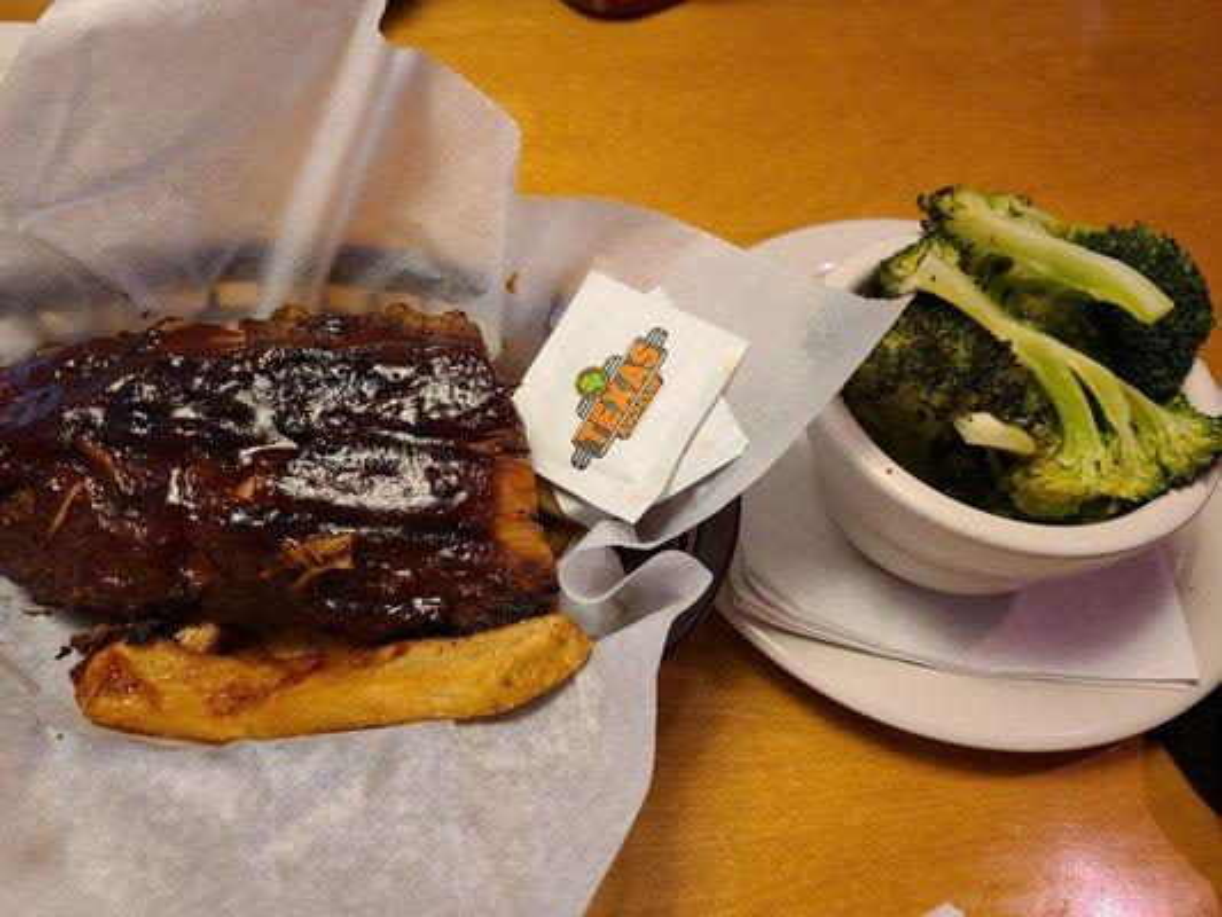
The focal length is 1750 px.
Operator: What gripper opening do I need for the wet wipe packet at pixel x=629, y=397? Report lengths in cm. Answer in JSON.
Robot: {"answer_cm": 6.3}
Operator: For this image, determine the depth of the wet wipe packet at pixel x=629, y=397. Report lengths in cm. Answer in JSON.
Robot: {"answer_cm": 48.8}
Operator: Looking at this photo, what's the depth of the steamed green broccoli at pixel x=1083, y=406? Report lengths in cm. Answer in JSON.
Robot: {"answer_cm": 46.7}
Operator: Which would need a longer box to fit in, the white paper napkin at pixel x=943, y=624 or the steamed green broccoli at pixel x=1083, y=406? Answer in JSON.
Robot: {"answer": "white paper napkin"}
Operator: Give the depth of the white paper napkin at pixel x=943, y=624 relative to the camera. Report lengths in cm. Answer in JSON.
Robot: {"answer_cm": 50.3}
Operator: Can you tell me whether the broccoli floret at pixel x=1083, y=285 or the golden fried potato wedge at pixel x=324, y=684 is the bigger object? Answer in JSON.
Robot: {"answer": "golden fried potato wedge"}
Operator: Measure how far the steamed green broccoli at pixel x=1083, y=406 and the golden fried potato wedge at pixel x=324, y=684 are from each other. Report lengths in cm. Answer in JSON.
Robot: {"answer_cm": 21.3}
